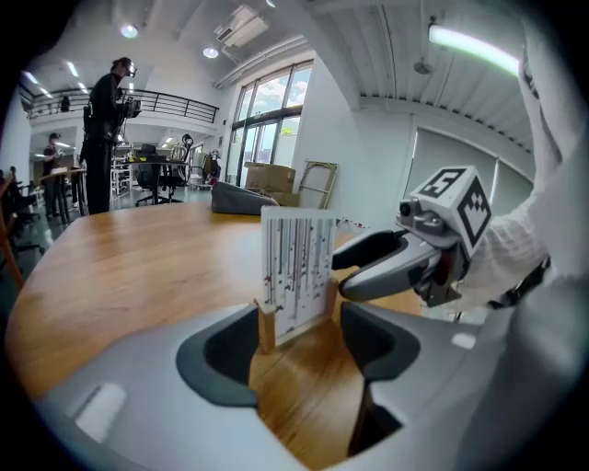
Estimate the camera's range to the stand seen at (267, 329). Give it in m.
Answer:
0.12
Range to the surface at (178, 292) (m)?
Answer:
0.17
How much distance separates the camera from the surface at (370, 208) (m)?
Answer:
2.26
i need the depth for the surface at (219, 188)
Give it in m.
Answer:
0.53
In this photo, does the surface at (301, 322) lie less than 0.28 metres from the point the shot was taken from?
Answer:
Yes
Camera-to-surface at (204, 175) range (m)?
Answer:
4.12
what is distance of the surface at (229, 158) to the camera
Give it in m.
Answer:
4.39
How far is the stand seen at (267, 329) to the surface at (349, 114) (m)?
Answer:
3.25
